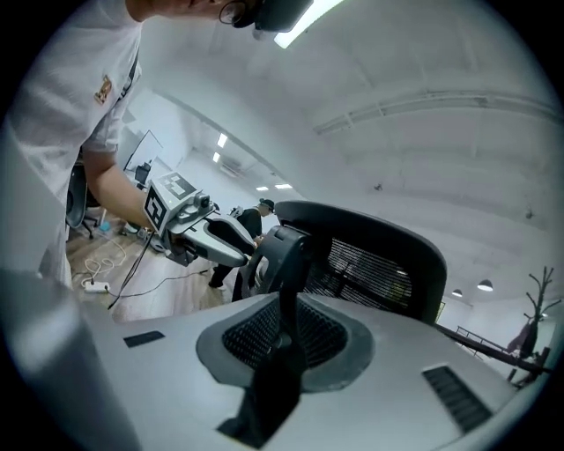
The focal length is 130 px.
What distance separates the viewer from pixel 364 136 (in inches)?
98.66

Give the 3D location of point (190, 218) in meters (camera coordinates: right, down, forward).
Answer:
(-0.146, -0.012, 0.186)

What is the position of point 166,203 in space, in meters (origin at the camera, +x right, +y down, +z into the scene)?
(-0.161, -0.031, 0.147)

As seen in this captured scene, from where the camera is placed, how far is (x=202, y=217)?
8.20 inches

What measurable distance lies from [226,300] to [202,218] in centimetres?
224.0

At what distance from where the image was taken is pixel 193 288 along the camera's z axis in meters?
1.736

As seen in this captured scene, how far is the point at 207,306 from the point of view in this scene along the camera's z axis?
153.8cm

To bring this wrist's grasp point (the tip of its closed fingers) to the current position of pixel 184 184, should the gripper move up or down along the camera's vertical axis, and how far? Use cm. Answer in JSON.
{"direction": "up", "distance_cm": 12.3}

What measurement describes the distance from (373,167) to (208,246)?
4.455 meters

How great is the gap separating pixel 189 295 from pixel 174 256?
202.2 cm

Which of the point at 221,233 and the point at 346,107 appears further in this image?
the point at 346,107

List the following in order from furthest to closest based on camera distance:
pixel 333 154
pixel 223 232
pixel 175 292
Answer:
pixel 333 154 → pixel 175 292 → pixel 223 232

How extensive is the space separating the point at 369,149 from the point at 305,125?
5.685 ft

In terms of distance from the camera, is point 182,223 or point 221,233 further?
point 221,233

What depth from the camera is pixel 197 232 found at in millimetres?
182

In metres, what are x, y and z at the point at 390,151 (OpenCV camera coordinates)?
(2.591, -1.782, 2.444)

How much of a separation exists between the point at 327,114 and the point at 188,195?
3445mm

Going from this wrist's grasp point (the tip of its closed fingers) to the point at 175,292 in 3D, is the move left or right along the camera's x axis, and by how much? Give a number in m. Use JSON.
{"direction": "left", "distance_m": 1.475}

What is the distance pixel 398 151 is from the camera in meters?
2.303

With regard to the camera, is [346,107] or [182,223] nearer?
[182,223]

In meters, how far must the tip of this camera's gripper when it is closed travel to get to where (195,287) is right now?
2.358

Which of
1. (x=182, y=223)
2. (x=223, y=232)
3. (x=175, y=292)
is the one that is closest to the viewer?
(x=182, y=223)

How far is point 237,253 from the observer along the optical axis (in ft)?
0.627

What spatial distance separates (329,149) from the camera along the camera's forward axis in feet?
10.943

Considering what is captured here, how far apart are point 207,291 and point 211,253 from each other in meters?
2.282

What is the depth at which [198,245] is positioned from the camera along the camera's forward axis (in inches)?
6.95

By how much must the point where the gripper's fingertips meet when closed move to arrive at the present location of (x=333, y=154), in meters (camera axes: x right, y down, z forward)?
(1.463, -2.119, 3.349)
